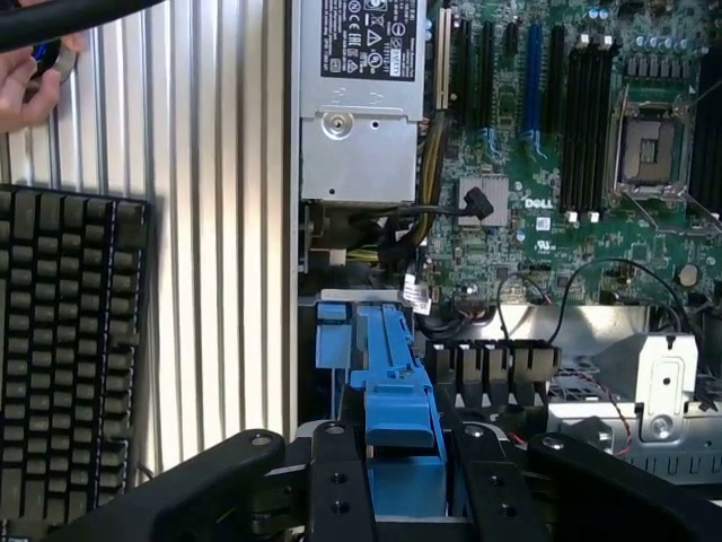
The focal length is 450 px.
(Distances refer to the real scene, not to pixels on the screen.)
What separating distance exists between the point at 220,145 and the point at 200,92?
1.91 inches

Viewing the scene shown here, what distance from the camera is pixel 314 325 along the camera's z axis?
0.27 m

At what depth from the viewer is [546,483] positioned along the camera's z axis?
99 millimetres

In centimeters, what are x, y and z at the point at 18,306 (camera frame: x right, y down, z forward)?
(-28.5, 2.6, 36.6)

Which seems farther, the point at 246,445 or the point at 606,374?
the point at 606,374

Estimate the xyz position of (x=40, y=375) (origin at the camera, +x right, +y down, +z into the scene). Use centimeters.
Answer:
(-27.2, 8.5, 37.2)

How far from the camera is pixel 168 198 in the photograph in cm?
39.8

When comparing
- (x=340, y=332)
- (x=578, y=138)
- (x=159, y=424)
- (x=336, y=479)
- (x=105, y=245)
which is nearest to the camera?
(x=336, y=479)

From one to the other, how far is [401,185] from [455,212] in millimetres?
82

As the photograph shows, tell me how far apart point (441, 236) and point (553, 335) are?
0.440 ft

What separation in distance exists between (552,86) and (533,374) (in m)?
0.25

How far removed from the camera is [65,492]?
0.39 m

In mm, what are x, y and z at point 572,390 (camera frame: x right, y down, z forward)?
(176, 95, 367)

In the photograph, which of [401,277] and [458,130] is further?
[458,130]

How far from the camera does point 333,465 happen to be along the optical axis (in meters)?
0.09

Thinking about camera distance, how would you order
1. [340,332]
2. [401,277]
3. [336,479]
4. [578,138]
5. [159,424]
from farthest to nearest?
[159,424] → [578,138] → [401,277] → [340,332] → [336,479]

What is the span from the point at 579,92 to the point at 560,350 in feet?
0.75

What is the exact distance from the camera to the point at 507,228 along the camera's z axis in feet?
1.32

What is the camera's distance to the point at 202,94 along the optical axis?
0.39 m

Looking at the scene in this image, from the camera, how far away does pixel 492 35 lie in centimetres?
37.7

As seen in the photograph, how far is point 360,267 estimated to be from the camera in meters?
0.33

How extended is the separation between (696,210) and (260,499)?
44.6cm
